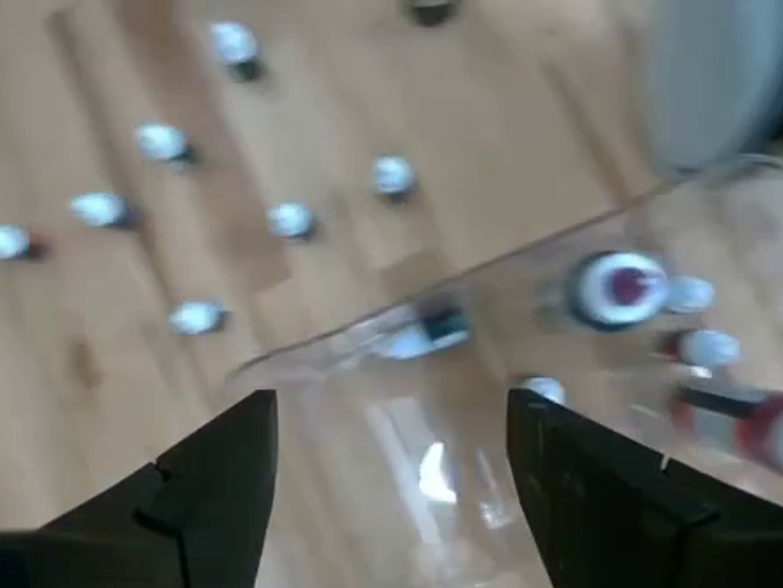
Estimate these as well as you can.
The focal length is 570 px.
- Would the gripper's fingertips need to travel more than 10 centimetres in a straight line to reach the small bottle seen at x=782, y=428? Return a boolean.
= true
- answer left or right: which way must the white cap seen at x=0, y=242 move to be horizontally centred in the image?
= right
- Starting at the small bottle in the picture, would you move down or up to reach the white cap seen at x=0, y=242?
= up
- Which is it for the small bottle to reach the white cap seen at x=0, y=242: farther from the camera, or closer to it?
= farther
